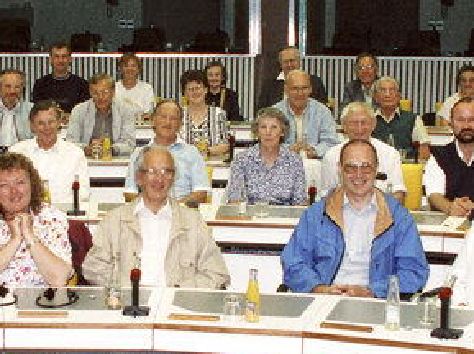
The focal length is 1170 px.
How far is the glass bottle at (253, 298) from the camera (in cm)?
478.5
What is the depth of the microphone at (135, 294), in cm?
481.2
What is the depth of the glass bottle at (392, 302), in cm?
462.9
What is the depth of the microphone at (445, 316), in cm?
448.0
